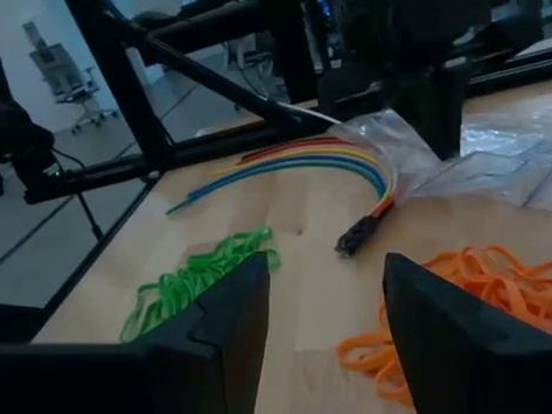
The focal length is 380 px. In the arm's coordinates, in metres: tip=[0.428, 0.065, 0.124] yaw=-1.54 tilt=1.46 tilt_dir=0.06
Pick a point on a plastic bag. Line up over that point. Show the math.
Plastic bag: at (528, 158)
Going straight down, the gripper lands: below the image
Error right in the image ≈ 0.188 m
Error up in the image ≈ 0.239 m
Image right, in the arm's axes = (cos(yaw), sin(yaw)) = (cos(-1.54), sin(-1.54)) = (0.031, -1.000)
Image up, in the arm's axes = (-sin(yaw), cos(yaw)) = (1.000, 0.031)
Move = error right × image right + error up × image up = 0.188 × (0.031, -1.000) + 0.239 × (1.000, 0.031) = (0.245, -0.181) m
New position = tip + move = (0.428, 0.065) + (0.245, -0.181) = (0.673, -0.116) m
Length of the move = √(0.245² + (-0.181)²) = 0.305 m
Lined up before moving (within 0.02 m)? 0.305 ≥ 0.02, so no
